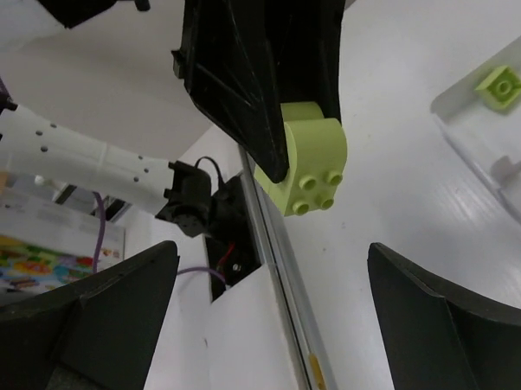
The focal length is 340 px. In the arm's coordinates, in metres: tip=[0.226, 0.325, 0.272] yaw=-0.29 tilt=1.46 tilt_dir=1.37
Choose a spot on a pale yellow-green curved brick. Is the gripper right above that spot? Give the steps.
Pale yellow-green curved brick: pixel (316, 138)
Where the gripper would land: (444, 336)
Error right in the image ≈ 0.024 m (measured in the arm's xy plane; from this camera angle, the point appears left of the landing spot)
Error up in the image ≈ 0.053 m
Image right, in the arm's axes = (cos(yaw), sin(yaw)) = (cos(-0.29), sin(-0.29)) = (0.958, -0.286)
Image up, in the arm's axes = (-sin(yaw), cos(yaw)) = (0.286, 0.958)
Move = error right × image right + error up × image up = 0.024 × (0.958, -0.286) + 0.053 × (0.286, 0.958) = (0.038, 0.044) m
Goal = tip + move = (0.226, 0.325) + (0.038, 0.044) = (0.264, 0.369) m
Distance to move = √(0.038² + 0.044²) = 0.058 m
Lined up (within 0.02 m)? 0.058 ≥ 0.02, so no
